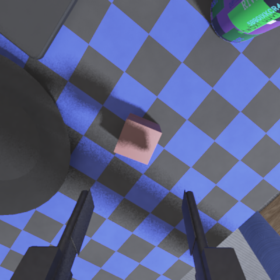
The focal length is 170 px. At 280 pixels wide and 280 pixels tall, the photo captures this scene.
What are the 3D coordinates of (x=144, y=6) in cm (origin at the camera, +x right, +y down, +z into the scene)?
(0.6, -15.1, 19.1)

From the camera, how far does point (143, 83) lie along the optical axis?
8.50 inches

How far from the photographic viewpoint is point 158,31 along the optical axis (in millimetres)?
197

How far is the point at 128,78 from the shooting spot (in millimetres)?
215

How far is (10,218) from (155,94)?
1.007 feet

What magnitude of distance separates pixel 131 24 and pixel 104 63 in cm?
5.5

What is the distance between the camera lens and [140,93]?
0.721 feet

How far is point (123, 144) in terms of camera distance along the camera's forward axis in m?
0.196

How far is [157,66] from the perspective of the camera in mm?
209

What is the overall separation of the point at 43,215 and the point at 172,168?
0.224m

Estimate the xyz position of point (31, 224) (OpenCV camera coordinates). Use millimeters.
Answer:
(-180, 141, 293)

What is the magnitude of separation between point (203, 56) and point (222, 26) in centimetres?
3.5

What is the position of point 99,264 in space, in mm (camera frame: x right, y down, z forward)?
(-74, 229, 316)

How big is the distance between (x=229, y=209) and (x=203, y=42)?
0.827 feet

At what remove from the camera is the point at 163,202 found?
0.269m

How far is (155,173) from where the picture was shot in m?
0.254

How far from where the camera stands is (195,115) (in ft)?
0.739

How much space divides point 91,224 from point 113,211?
46 millimetres
